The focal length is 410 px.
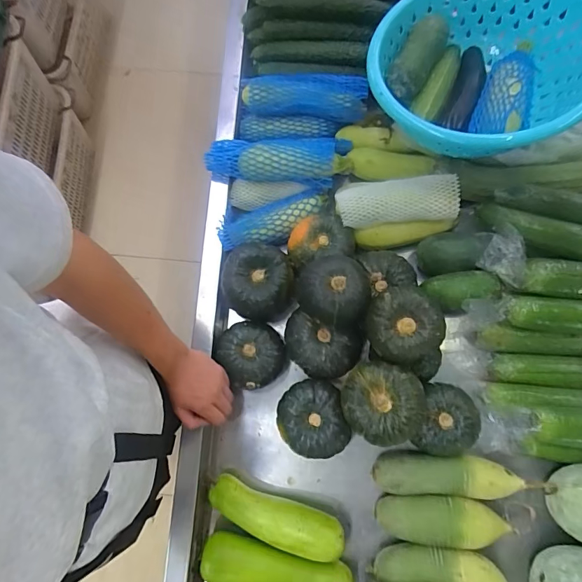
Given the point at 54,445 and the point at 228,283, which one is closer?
the point at 54,445

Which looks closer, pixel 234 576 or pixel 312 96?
pixel 234 576

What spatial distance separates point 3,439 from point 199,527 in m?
0.43

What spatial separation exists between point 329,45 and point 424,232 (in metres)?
0.38

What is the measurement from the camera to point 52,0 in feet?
3.80

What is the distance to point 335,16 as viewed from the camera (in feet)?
2.29

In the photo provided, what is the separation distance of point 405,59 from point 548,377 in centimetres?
52.0

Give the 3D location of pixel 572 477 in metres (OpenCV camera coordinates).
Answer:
(0.375, 0.250, 0.580)

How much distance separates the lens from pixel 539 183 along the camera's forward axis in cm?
67.3

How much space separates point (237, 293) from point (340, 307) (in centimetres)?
17.3

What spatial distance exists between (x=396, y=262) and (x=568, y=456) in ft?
1.17

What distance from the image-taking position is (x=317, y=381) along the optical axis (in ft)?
2.10

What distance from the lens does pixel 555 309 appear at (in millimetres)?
610

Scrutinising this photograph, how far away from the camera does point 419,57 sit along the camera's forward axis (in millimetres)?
637

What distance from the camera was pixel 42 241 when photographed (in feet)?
1.11

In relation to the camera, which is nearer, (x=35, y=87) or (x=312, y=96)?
(x=312, y=96)

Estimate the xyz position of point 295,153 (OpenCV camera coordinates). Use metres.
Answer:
(0.006, -0.230, 0.672)

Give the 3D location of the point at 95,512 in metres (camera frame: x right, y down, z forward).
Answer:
(-0.206, 0.232, 0.417)

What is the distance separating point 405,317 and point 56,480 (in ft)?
1.44

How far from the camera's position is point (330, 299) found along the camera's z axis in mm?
574

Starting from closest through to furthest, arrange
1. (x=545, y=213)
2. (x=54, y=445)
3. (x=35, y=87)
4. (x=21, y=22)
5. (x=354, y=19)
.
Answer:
(x=54, y=445), (x=545, y=213), (x=354, y=19), (x=21, y=22), (x=35, y=87)

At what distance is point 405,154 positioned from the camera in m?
0.73

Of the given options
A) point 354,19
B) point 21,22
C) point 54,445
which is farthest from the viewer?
point 21,22
